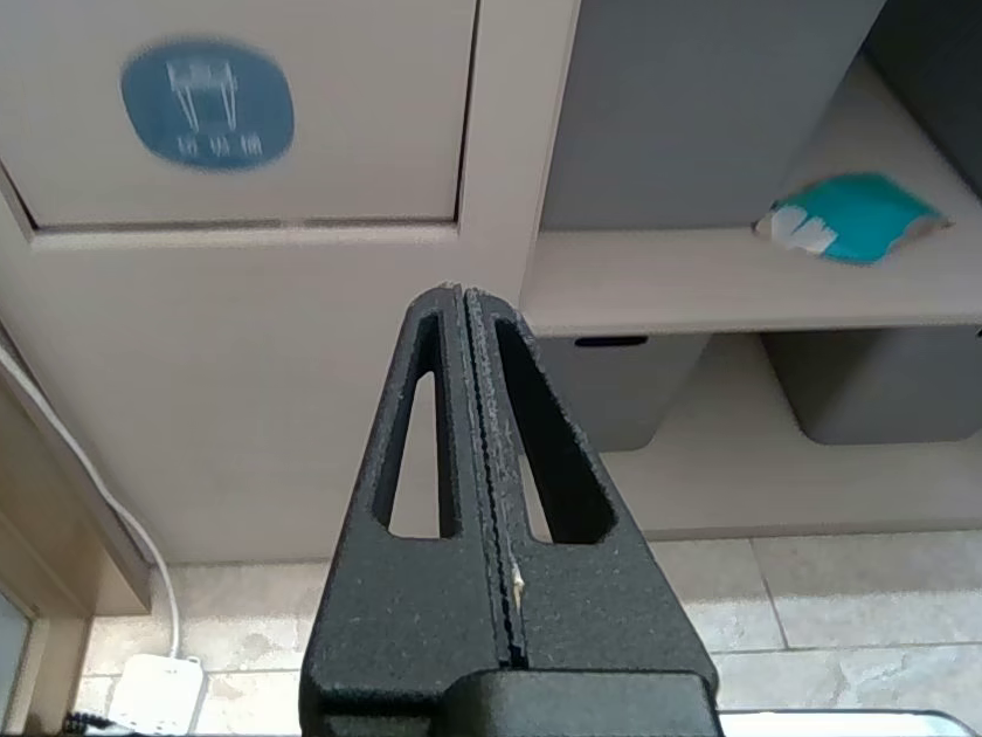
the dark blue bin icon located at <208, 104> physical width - 4 inches
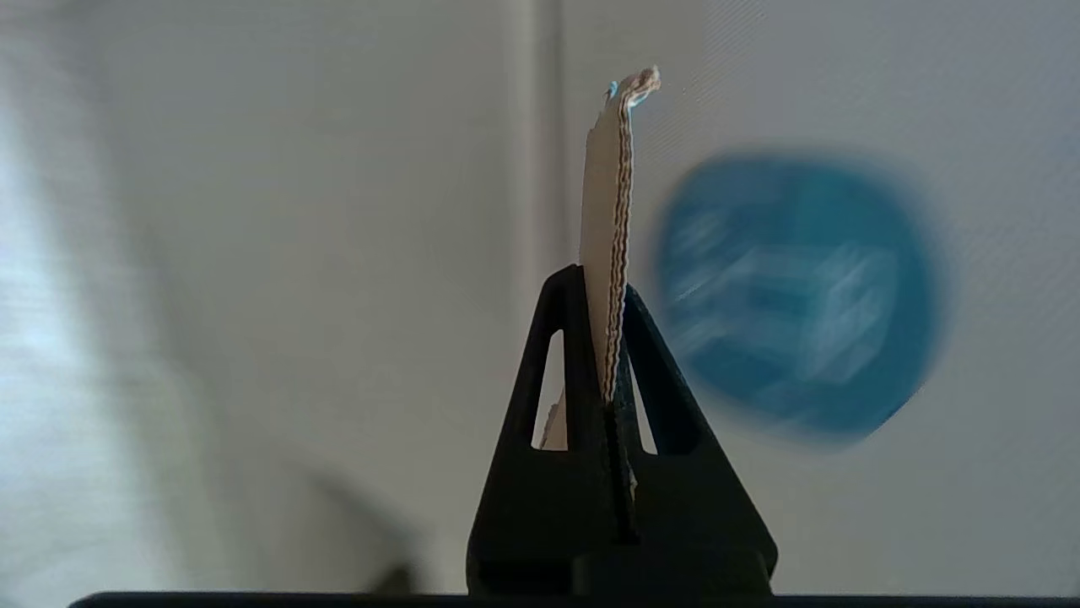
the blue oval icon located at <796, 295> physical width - 4 inches
